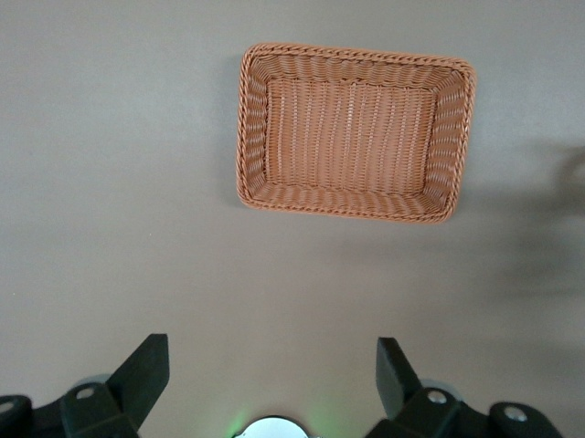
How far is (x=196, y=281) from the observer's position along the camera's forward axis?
655mm

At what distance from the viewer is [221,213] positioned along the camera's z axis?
2.056ft

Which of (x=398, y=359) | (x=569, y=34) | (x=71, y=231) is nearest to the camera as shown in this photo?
(x=398, y=359)

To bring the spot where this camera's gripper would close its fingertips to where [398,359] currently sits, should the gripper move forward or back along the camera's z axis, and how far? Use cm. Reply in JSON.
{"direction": "back", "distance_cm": 3.7}

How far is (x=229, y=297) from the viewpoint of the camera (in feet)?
2.16

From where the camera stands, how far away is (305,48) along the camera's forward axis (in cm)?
50.9

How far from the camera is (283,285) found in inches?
25.67

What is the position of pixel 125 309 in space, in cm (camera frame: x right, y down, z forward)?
(-32.3, 16.6, 67.1)

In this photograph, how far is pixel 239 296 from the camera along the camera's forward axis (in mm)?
659

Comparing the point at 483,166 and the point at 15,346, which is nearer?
the point at 483,166

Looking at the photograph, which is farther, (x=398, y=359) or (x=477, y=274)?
(x=477, y=274)

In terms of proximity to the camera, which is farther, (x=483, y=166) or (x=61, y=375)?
(x=61, y=375)

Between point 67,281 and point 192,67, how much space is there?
0.46m

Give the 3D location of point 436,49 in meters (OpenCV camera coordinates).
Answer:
(0.225, -0.277, 0.560)

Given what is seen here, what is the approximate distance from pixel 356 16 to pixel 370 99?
5.02 inches

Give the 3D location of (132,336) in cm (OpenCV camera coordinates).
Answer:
(-31.7, 22.0, 68.2)

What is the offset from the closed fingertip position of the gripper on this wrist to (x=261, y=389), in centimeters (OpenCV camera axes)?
(-5.6, 26.8, 53.4)

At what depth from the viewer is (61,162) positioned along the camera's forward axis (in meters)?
0.61

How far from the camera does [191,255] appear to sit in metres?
0.65

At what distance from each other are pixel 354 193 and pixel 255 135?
191 millimetres

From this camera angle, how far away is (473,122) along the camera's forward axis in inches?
22.94

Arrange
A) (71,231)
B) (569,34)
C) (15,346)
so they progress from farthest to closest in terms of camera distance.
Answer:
(15,346) → (71,231) → (569,34)

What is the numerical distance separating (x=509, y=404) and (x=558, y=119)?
25.42 inches

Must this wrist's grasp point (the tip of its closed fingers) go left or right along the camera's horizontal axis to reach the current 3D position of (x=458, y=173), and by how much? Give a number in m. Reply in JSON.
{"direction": "right", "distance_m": 0.258}

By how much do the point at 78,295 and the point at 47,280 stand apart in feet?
0.21

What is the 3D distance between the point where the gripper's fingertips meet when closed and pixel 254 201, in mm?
412

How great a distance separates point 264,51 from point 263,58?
0.041ft
